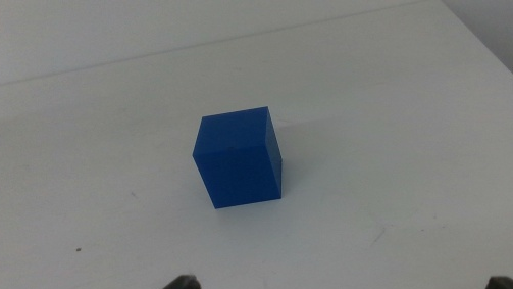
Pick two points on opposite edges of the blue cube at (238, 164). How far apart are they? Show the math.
Physical size ≈ 6.9 cm
Opposite edges: (229, 112), (245, 204)
Size in pixels = √((245 - 229)² + (204 - 112)²) = 93 px
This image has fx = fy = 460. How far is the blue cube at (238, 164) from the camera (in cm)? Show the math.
Distance = focal length · physical size / size in pixels = 460 · 6.9 / 93 = 34.1 cm
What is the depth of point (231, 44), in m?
0.603
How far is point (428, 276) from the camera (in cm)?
26.9
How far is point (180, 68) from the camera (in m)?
0.567
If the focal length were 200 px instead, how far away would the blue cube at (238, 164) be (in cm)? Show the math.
Distance = focal length · physical size / size in pixels = 200 · 6.9 / 93 = 14.8 cm
